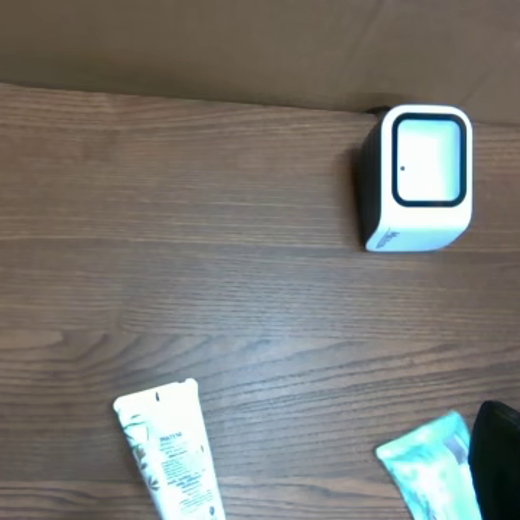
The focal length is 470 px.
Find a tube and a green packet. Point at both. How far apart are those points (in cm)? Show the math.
Tube: pixel (159, 412), depth ≈ 38.2 cm
Green packet: pixel (425, 457), depth ≈ 41.8 cm
Difference across the image ≈ 23.9 cm
Depth difference = 41.8 - 38.2 = 3.6 cm
Distance = sqrt(difference across the image^2 + depth difference^2) = sqrt(23.9^2 + 3.6^2) = 24.2 cm
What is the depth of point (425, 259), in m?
0.480
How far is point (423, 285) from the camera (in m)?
0.471
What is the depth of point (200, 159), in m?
0.486
